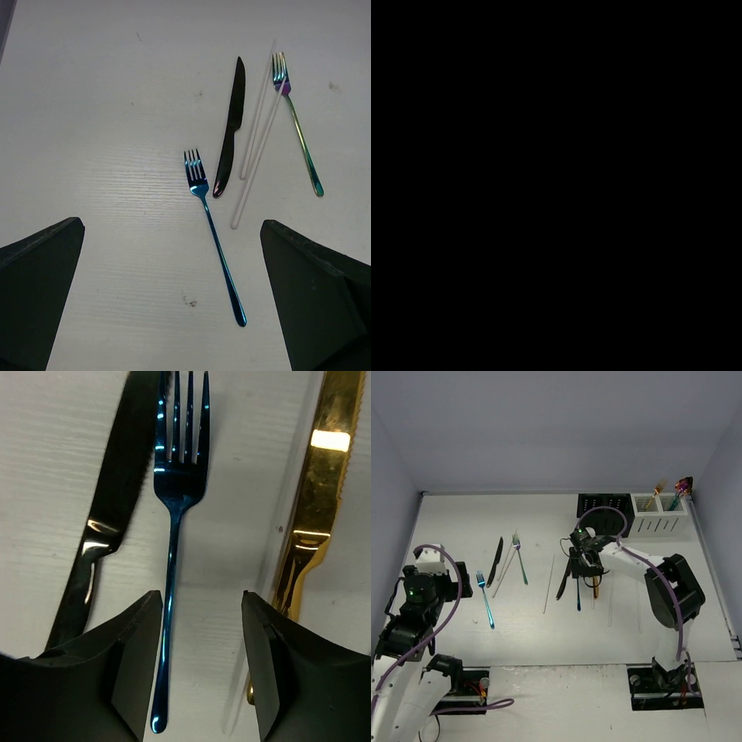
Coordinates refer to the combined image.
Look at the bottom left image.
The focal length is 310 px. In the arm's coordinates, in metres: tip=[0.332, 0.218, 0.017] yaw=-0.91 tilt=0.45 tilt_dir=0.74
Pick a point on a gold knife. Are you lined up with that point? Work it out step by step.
Gold knife: pixel (319, 487)
Going straight down, the gripper lands at: (201, 585)
Gap right in the image ≈ 0.053 m
Gap up in the image ≈ 0.051 m
Image right, in the arm's axes = (cos(yaw), sin(yaw)) = (cos(-0.91), sin(-0.91)) = (0.614, -0.790)
Image up, in the arm's axes = (-sin(yaw), cos(yaw)) = (0.790, 0.614)
Move = gap right * image right + gap up * image up = 0.053 * (0.614, -0.790) + 0.051 * (0.790, 0.614) = (0.073, -0.011) m
Goal = tip + move = (0.332, 0.218) + (0.073, -0.011) = (0.405, 0.207) m
Length of the move = sqrt(0.073^2 + (-0.011)^2) = 0.074 m
Lined up (within 0.02 m)? 0.074 >= 0.02, so no
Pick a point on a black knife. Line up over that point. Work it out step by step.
Black knife: pixel (110, 510)
Going straight down, the gripper lands at: (201, 585)
Gap right in the image ≈ -0.042 m
Gap up in the image ≈ 0.042 m
Image right, in the arm's axes = (cos(yaw), sin(yaw)) = (cos(-0.91), sin(-0.91)) = (0.614, -0.790)
Image up, in the arm's axes = (-sin(yaw), cos(yaw)) = (0.790, 0.614)
Move = gap right * image right + gap up * image up = -0.042 * (0.614, -0.790) + 0.042 * (0.790, 0.614) = (0.007, 0.059) m
Goal = tip + move = (0.332, 0.218) + (0.007, 0.059) = (0.339, 0.277) m
Length of the move = sqrt(0.007^2 + 0.059^2) = 0.059 m
Lined up before moving (within 0.02 m)? 0.059 >= 0.02, so no
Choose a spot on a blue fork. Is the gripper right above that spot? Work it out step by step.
Blue fork: pixel (176, 487)
Going straight down, the gripper lands at: (201, 585)
Gap right in the image ≈ -0.011 m
Gap up in the image ≈ 0.051 m
Image right, in the arm's axes = (cos(yaw), sin(yaw)) = (cos(-0.91), sin(-0.91)) = (0.614, -0.790)
Image up, in the arm's axes = (-sin(yaw), cos(yaw)) = (0.790, 0.614)
Move = gap right * image right + gap up * image up = -0.011 * (0.614, -0.790) + 0.051 * (0.790, 0.614) = (0.034, 0.040) m
Goal = tip + move = (0.332, 0.218) + (0.034, 0.040) = (0.366, 0.258) m
Length of the move = sqrt(0.034^2 + 0.040^2) = 0.052 m
Lined up (within 0.02 m)? 0.052 >= 0.02, so no
